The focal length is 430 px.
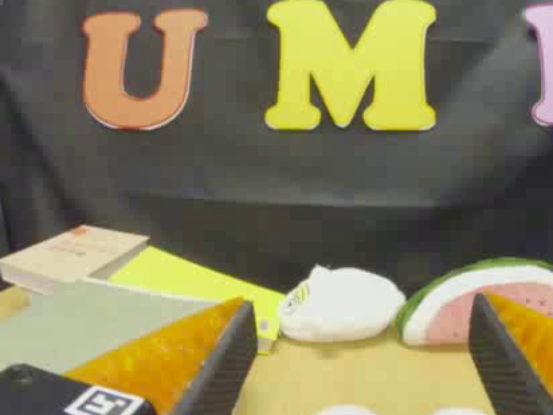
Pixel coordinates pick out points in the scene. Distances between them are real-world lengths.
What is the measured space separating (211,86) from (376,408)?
736 mm

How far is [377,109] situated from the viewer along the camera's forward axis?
2.673 ft

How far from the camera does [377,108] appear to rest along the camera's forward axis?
32.05 inches

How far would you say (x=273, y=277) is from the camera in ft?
3.047

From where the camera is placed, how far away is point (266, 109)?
85.4 cm

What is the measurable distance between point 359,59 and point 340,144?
0.199m

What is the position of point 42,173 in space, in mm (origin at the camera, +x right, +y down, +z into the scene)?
(-595, -61, 972)

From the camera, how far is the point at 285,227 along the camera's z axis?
0.898 meters

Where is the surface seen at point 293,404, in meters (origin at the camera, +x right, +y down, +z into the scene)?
(0.006, 0.281, 0.481)

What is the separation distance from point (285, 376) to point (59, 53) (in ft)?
3.050

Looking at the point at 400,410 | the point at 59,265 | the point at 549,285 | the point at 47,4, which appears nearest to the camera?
the point at 400,410

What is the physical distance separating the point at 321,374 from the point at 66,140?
0.799 m

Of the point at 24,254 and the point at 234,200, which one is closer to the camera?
the point at 24,254

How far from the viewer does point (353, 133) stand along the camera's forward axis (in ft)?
2.738

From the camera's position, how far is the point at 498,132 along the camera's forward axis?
77.7 centimetres

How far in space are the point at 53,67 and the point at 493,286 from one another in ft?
3.475

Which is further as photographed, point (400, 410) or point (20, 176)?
point (20, 176)

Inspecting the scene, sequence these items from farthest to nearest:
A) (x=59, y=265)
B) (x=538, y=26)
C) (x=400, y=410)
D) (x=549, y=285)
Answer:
(x=538, y=26) → (x=59, y=265) → (x=549, y=285) → (x=400, y=410)

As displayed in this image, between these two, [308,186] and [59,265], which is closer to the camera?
[59,265]

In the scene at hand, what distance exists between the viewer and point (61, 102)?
3.036ft

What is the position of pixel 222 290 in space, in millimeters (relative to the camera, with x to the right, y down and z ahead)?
(-89, 153, 675)

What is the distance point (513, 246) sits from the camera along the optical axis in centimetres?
83.3

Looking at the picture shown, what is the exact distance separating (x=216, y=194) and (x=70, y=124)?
0.410 metres
